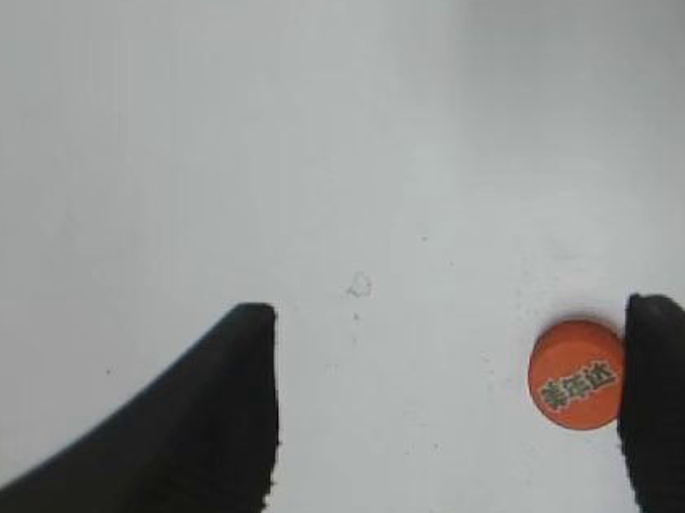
Am I, at my fingertips, closer than 8 inches to the orange cap at (575,376)?
Options: No | Yes
Yes
